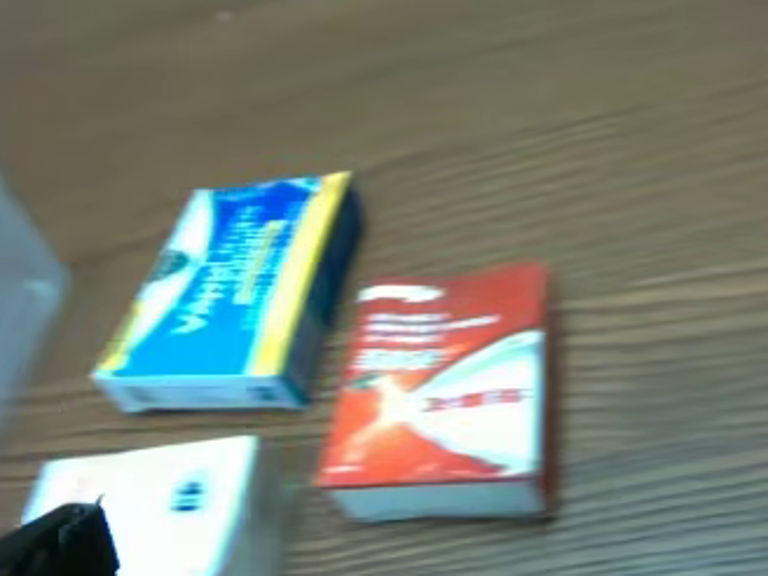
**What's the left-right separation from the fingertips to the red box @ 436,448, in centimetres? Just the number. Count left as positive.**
+0.9

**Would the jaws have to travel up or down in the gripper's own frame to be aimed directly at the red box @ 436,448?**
down

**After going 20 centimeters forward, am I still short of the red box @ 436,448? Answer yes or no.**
No.

